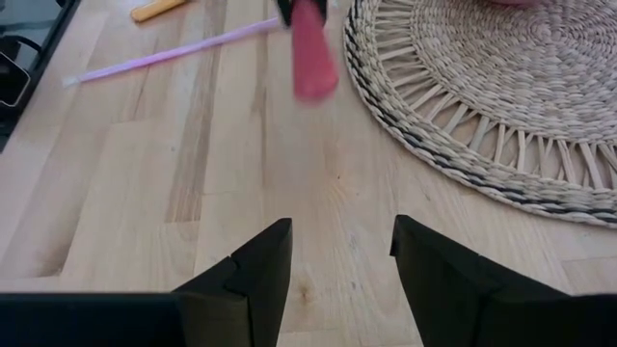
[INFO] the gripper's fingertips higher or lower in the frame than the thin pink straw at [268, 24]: lower
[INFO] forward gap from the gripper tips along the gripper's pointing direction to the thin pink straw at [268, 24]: 267 mm
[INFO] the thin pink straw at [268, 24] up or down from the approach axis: up
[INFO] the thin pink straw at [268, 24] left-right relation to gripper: left
